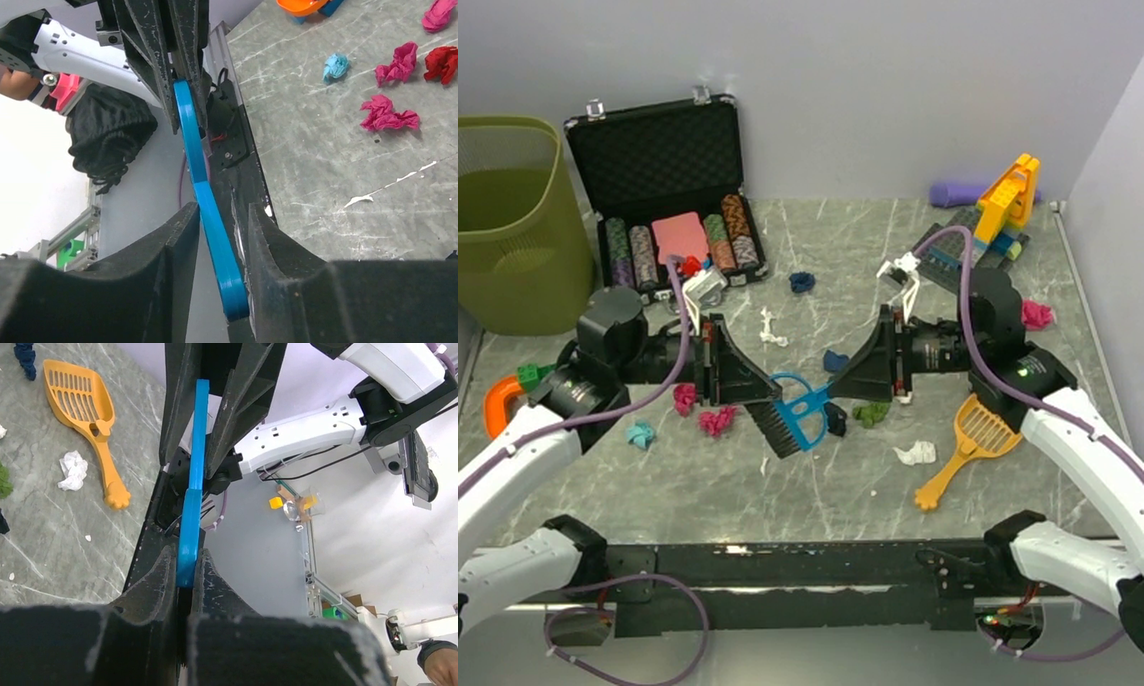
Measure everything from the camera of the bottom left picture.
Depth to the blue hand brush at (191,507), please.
13.3 centimeters.

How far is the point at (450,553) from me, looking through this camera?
109.9 centimeters.

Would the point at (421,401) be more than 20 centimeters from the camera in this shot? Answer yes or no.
Yes.

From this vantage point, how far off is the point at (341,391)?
71.7 centimeters.

